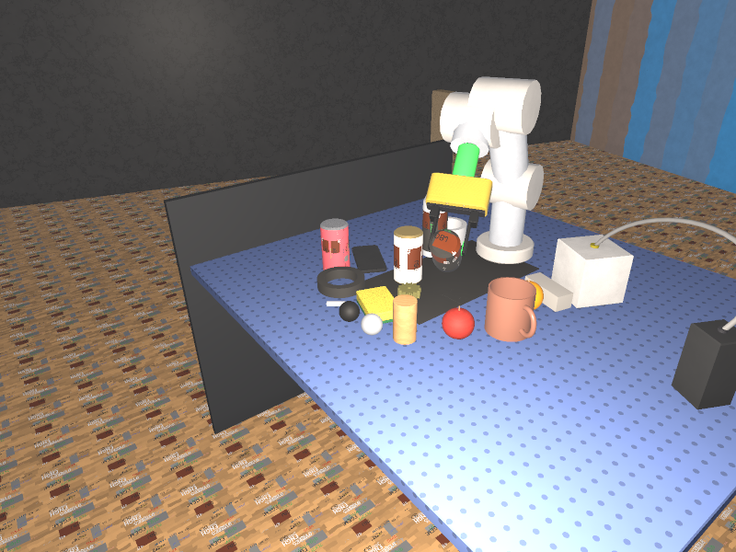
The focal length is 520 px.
Question: The phone @ 369,258 is how far from the camera? (in mm)
Answer: 1299

Question: Tell me the distance between the gear @ 409,290 and the ball @ 349,311. (in mm)
Answer: 162

Question: Of the point at 372,496 and the ball @ 349,311, which lies nearer to the camera?
Answer: ball @ 349,311

Question: So which is further, the gear @ 409,290 or the point at 387,255?
Answer: point at 387,255

Question: So is the point at 321,276 further from the camera than 2000 millimeters, would you say? Write 1 for yes and 0 for no.
Answer: 0

Question: Depth comparison between the point at 566,530 and the point at 204,533: which is farther?
Answer: point at 204,533

Question: How far back from the lens is the point at 609,291? (in mm)
Answer: 1080

Question: How far does the point at 523,285 lie from the point of view of this shot? (in mm)
Answer: 1013

